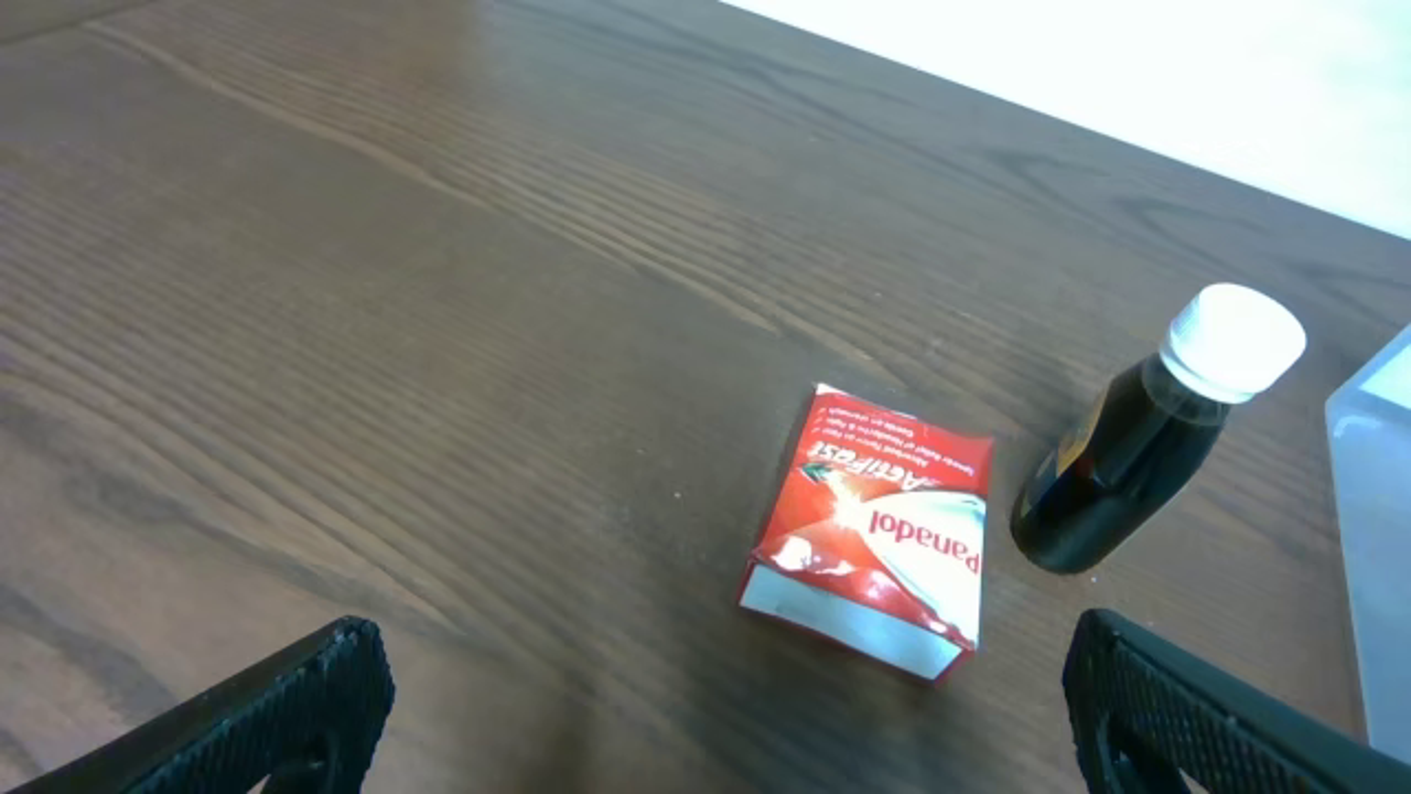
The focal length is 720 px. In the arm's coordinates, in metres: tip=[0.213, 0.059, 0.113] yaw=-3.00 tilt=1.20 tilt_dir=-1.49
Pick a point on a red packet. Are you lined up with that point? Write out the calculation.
Red packet: at (865, 570)
Where the gripper would land if it went straight down: below the image
Offset right in the image ≈ 0.065 m
Offset up in the image ≈ 0.071 m
Image right, in the arm's axes = (cos(yaw), sin(yaw)) = (cos(-3.00), sin(-3.00)) = (-0.990, -0.141)
Image up, in the arm's axes = (-sin(yaw), cos(yaw)) = (0.141, -0.990)
Move = offset right · image right + offset up · image up = 0.065 · (-0.990, -0.141) + 0.071 · (0.141, -0.990) = (-0.054, -0.079) m
Goal = tip + move = (0.213, 0.059) + (-0.054, -0.079) = (0.159, -0.020) m
Length of the move = √((-0.054)² + (-0.079)²) = 0.096 m
Lined up (within 0.02 m)? 0.096 ≥ 0.02, so no
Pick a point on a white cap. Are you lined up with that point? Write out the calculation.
White cap: at (1237, 340)
Where the gripper would land if it went straight down: below the image
Offset right in the image ≈ 0.151 m
Offset up in the image ≈ 0.107 m
Image right, in the arm's axes = (cos(yaw), sin(yaw)) = (cos(-3.00), sin(-3.00)) = (-0.990, -0.141)
Image up, in the arm's axes = (-sin(yaw), cos(yaw)) = (0.141, -0.990)
Move = offset right · image right + offset up · image up = 0.151 · (-0.990, -0.141) + 0.107 · (0.141, -0.990) = (-0.134, -0.127) m
Goal = tip + move = (0.213, 0.059) + (-0.134, -0.127) = (0.079, -0.068) m
Length of the move = √((-0.134)² + (-0.127)²) = 0.185 m
Lined up (within 0.02 m)? 0.185 ≥ 0.02, so no
